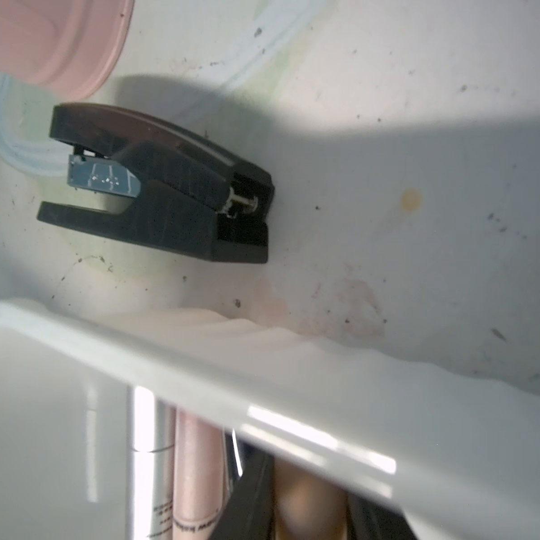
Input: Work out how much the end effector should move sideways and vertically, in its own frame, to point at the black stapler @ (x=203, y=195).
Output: Move 0.032 meters left and 0.067 meters up.
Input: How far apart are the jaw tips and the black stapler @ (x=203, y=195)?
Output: It measures 0.081 meters.
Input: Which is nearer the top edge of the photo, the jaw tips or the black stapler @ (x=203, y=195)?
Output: The black stapler @ (x=203, y=195) is nearer the top of the photo than the jaw tips.
